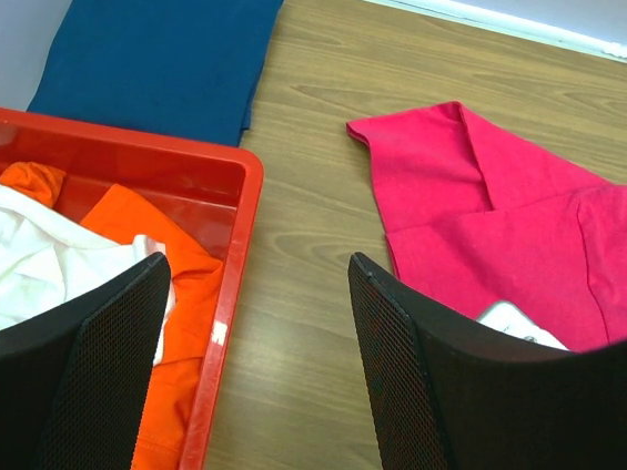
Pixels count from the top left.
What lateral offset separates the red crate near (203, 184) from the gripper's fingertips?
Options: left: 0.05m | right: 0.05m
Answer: left: 0.05m
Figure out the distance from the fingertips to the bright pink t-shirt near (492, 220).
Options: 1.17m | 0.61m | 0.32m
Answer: 0.32m
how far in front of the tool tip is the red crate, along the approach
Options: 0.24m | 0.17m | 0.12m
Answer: 0.17m
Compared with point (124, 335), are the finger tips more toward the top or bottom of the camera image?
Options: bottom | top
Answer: top
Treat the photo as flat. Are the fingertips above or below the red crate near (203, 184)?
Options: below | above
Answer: below
